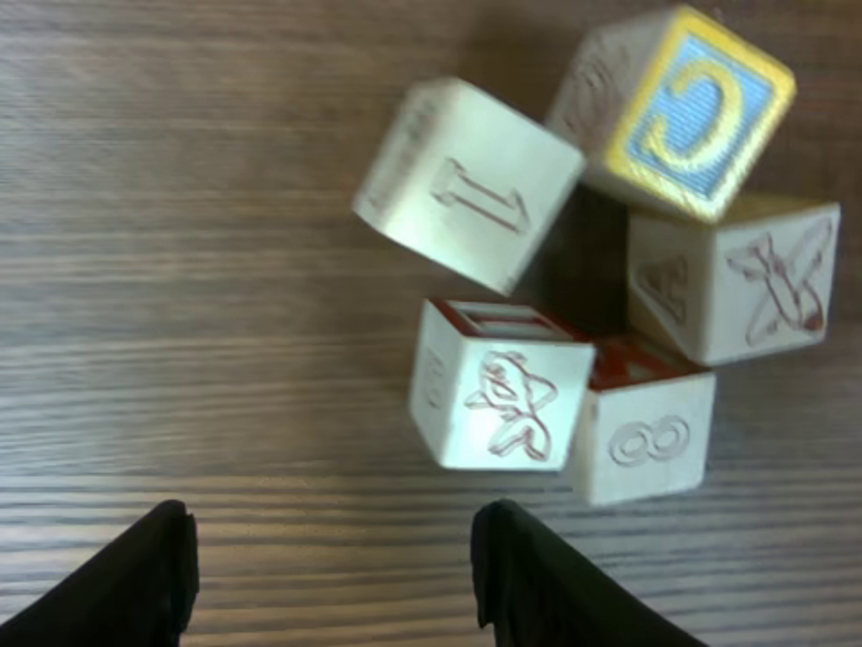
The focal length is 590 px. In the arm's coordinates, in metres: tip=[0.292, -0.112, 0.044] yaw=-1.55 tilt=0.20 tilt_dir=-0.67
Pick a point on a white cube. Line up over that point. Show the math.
White cube: pixel (469, 186)
Spot straight below the gripper: (314, 391)
Offset right in the image ≈ 0.027 m
Offset up in the image ≈ 0.053 m
Image right, in the arm's axes = (cos(yaw), sin(yaw)) = (cos(-1.55), sin(-1.55)) = (0.021, -1.000)
Image up, in the arm's axes = (-sin(yaw), cos(yaw)) = (1.000, 0.021)
Move = offset right × image right + offset up × image up = 0.027 × (0.021, -1.000) + 0.053 × (1.000, 0.021) = (0.054, -0.026) m
Goal = tip + move = (0.292, -0.112) + (0.054, -0.026) = (0.346, -0.138) m
Distance to move = √(0.054² + (-0.026)²) = 0.060 m
Lined up before moving (within 0.02 m)? 0.060 ≥ 0.02, so no
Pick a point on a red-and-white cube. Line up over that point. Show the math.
Red-and-white cube: pixel (643, 421)
Spot straight below the gripper: (314, 391)
Offset right in the image ≈ 0.071 m
Offset up in the image ≈ 0.003 m
Image right, in the arm's axes = (cos(yaw), sin(yaw)) = (cos(-1.55), sin(-1.55)) = (0.021, -1.000)
Image up, in the arm's axes = (-sin(yaw), cos(yaw)) = (1.000, 0.021)
Move = offset right × image right + offset up × image up = 0.071 × (0.021, -1.000) + 0.003 × (1.000, 0.021) = (0.004, -0.071) m
Goal = tip + move = (0.292, -0.112) + (0.004, -0.071) = (0.296, -0.183) m
Distance to move = √(0.004² + (-0.071)²) = 0.071 m
Lined up before moving (within 0.02 m)? 0.071 ≥ 0.02, so no
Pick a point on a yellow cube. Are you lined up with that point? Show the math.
Yellow cube: pixel (672, 101)
Spot straight below the gripper: (314, 391)
Offset right in the image ≈ 0.064 m
Offset up in the image ≈ 0.069 m
Image right, in the arm's axes = (cos(yaw), sin(yaw)) = (cos(-1.55), sin(-1.55)) = (0.021, -1.000)
Image up, in the arm's axes = (-sin(yaw), cos(yaw)) = (1.000, 0.021)
Move = offset right × image right + offset up × image up = 0.064 × (0.021, -1.000) + 0.069 × (1.000, 0.021) = (0.070, -0.063) m
Goal = tip + move = (0.292, -0.112) + (0.070, -0.063) = (0.362, -0.175) m
Distance to move = √(0.070² + (-0.063)²) = 0.094 m
Lined up (within 0.02 m)? 0.094 ≥ 0.02, so no
